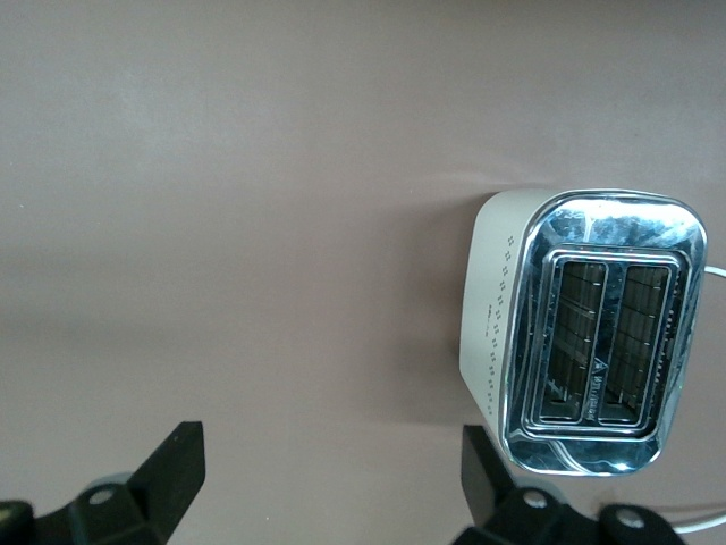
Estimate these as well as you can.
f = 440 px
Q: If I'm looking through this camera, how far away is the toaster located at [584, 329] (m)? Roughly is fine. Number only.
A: 0.37
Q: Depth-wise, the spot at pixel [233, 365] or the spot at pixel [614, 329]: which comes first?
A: spot at pixel [614, 329]
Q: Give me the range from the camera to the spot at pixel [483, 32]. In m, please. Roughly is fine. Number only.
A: 0.48
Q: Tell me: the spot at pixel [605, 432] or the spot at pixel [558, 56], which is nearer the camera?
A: spot at pixel [605, 432]
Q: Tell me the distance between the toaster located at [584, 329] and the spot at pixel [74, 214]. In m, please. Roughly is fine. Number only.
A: 0.55
